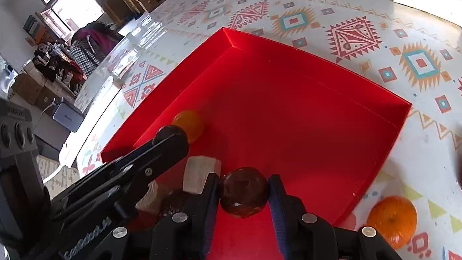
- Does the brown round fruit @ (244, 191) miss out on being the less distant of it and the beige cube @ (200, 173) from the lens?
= no
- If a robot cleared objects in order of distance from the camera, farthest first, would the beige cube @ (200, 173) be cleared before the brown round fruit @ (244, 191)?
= yes
